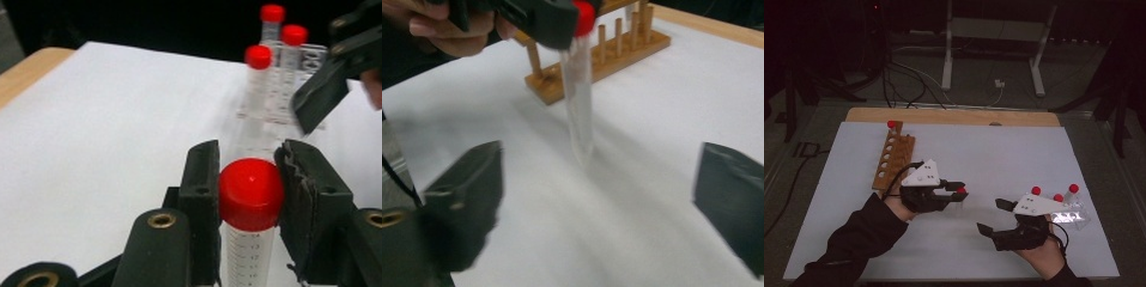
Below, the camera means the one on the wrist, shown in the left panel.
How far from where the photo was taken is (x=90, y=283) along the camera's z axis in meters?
0.07

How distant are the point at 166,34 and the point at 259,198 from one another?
113.9 cm

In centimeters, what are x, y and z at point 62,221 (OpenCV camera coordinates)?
(-11.6, 7.1, 30.9)

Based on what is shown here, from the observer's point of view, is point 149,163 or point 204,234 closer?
point 204,234

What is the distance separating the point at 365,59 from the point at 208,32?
36.26 inches

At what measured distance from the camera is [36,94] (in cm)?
47.2

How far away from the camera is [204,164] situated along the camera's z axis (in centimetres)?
8.8

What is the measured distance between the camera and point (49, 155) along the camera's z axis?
0.38 m

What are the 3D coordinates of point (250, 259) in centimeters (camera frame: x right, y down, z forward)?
(1.8, 3.5, 9.6)

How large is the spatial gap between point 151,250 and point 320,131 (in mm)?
361

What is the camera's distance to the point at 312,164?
0.08m

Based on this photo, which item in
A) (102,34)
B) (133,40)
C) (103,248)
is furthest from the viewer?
(102,34)

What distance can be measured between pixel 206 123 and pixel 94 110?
0.15m

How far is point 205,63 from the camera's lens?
522 mm

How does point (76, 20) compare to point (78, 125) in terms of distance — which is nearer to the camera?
point (78, 125)

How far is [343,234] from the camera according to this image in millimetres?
69

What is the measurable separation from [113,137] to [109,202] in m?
0.10

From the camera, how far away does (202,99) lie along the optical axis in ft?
1.47

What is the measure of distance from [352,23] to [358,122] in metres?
0.24

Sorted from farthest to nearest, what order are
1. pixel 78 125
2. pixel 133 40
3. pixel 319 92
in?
pixel 133 40 > pixel 78 125 > pixel 319 92

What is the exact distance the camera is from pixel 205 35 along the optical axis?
3.467ft

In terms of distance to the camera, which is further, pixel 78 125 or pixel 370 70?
pixel 78 125

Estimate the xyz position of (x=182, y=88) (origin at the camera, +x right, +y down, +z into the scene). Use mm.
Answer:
(-11, -76, 470)
